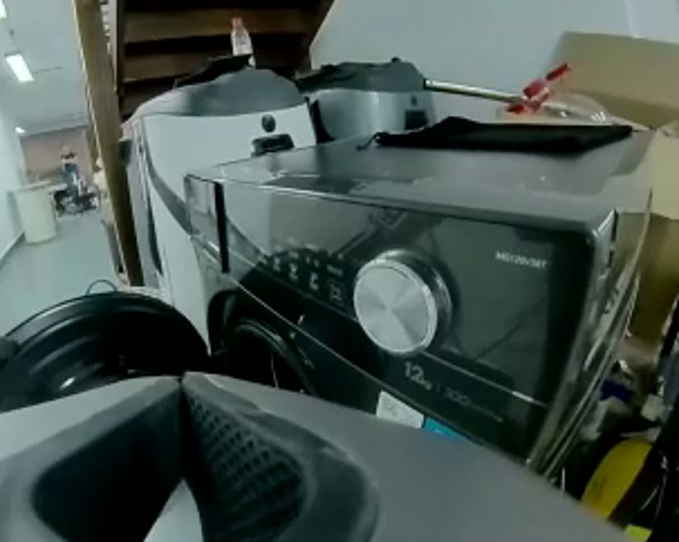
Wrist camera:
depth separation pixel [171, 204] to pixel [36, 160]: 7 ft
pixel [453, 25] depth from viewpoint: 4 ft
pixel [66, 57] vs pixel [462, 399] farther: pixel [66, 57]
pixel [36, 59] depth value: 8 ft
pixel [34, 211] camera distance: 9 ft
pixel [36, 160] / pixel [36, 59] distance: 4 ft
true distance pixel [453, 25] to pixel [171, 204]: 5 ft
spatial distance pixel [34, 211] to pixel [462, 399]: 15 ft
